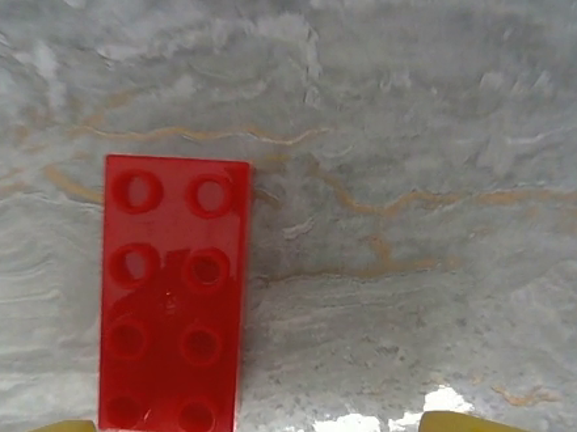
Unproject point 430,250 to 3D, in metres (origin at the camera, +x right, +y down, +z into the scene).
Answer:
(0.035, 0.009, 0.129)

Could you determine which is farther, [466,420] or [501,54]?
[501,54]

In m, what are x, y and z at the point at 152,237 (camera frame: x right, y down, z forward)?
(-0.029, 0.005, 0.109)

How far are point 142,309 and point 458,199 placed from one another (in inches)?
3.13

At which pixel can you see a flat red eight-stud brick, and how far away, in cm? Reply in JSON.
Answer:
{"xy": [175, 296], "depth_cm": 11.0}

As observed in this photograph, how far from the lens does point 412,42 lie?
0.415ft

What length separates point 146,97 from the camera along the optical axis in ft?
0.417

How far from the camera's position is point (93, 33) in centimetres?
12.6

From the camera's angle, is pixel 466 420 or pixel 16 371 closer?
pixel 466 420

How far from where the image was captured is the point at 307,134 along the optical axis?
12.7cm

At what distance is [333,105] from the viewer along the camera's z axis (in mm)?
127

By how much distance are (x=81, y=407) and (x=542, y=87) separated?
0.141 m

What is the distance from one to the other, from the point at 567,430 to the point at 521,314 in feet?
0.106

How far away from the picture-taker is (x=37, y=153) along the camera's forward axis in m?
0.128

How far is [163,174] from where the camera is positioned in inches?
4.27

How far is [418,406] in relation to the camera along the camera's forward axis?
0.130 m

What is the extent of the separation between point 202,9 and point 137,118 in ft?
0.101
